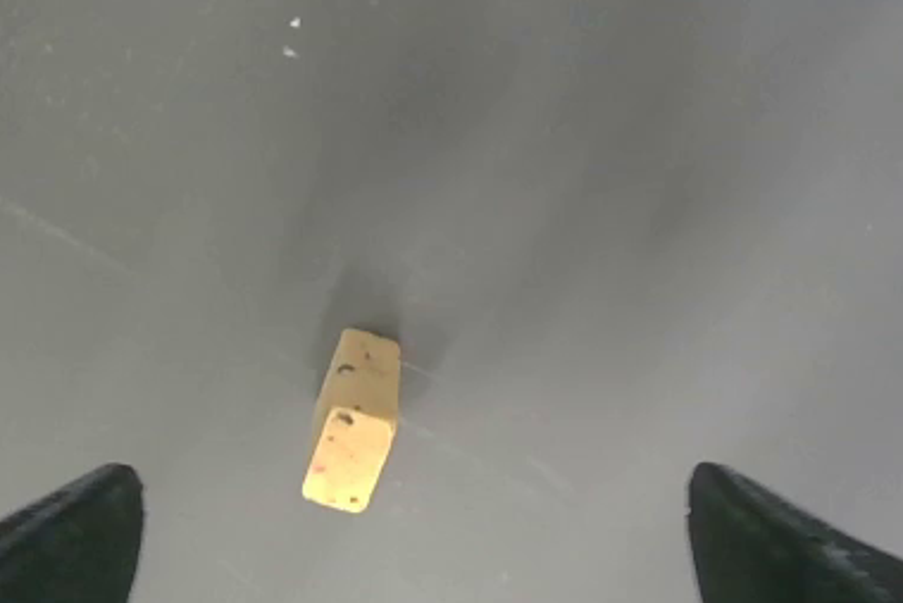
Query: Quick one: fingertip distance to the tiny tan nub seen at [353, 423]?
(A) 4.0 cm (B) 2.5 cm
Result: B
